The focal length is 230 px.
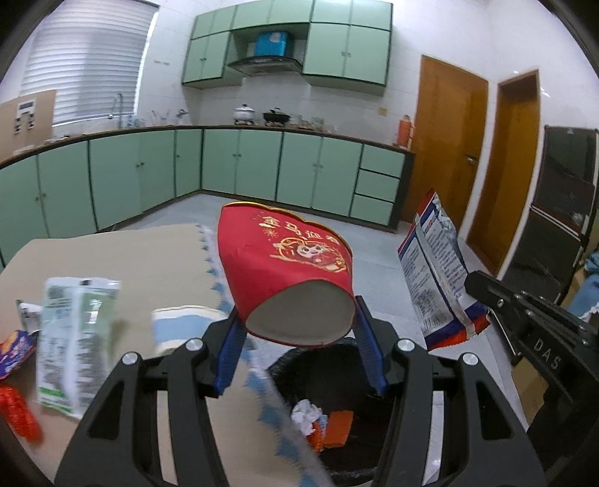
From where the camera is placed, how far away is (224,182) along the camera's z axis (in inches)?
91.17

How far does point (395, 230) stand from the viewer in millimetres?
2050

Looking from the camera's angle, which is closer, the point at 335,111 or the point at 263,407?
the point at 263,407

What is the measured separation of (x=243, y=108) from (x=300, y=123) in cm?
72.8

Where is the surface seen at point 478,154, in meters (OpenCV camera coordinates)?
(2.066, -1.073, 1.943)

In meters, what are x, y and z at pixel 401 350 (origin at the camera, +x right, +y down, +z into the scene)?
(0.034, 0.035, 0.067)

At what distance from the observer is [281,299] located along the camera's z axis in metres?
0.090

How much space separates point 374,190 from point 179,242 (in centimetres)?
186.2

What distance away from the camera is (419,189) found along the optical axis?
2325 mm

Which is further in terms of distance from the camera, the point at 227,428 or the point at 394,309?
the point at 394,309

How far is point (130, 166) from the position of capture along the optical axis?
136.8 cm

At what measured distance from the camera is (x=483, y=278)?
12.1 centimetres

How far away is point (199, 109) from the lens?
8.344ft

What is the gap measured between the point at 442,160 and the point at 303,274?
9.041 ft

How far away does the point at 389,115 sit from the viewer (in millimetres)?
2087

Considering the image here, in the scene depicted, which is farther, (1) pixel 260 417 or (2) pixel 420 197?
(2) pixel 420 197

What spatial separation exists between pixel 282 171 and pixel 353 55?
137.1 centimetres
